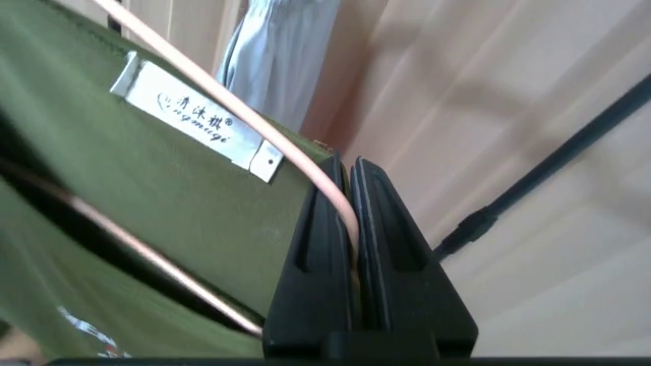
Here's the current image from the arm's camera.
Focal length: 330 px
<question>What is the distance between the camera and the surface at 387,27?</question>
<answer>56.4 centimetres.</answer>
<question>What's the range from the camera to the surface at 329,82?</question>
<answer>68.2 centimetres.</answer>
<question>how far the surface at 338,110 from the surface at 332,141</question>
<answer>9.1 centimetres.</answer>
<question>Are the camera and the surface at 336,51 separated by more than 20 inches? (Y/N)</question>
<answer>Y.</answer>
